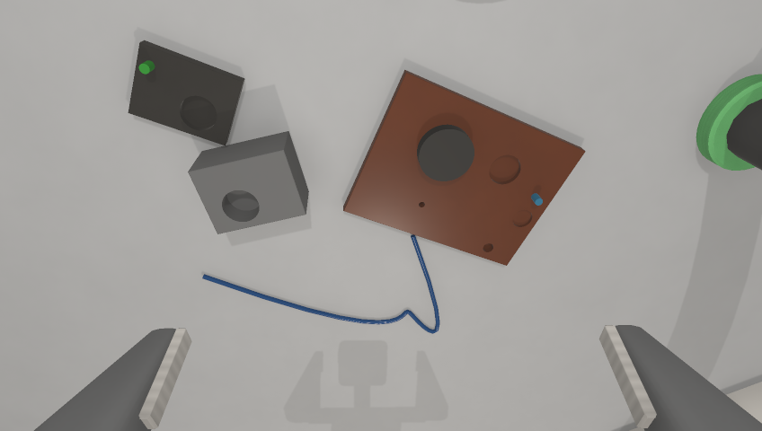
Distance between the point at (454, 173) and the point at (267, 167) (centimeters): 16.8
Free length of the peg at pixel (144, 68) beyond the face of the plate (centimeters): 1.1
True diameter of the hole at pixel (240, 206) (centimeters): 3.2
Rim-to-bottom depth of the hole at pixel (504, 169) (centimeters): 0.5
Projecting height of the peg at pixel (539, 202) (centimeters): 1.1
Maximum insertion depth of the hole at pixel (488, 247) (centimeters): 0.7
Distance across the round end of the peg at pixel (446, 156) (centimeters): 5.1
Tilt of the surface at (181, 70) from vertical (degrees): 90
